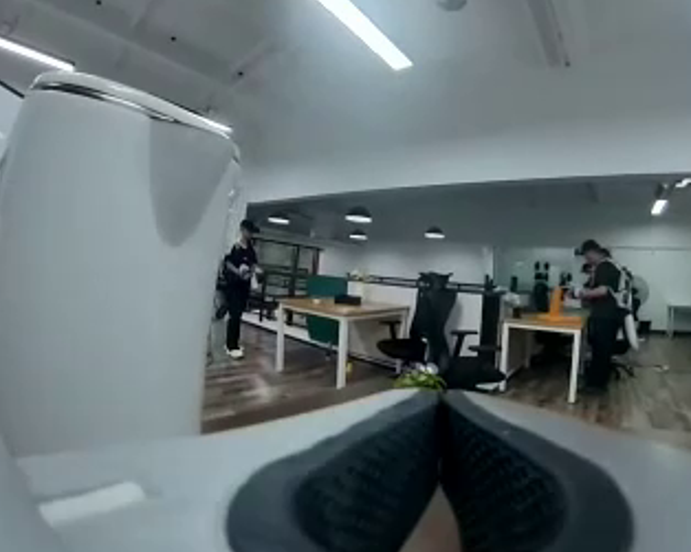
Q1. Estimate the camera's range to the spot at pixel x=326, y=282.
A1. 15.0 ft

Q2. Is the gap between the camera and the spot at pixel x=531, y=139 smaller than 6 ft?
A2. Nope

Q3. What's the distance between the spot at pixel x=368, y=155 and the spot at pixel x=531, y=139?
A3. 6.9 ft

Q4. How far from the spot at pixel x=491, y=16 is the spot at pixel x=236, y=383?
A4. 13.8 ft

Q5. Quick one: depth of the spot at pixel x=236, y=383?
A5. 10.5 ft

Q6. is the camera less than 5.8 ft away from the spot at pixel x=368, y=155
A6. Nope

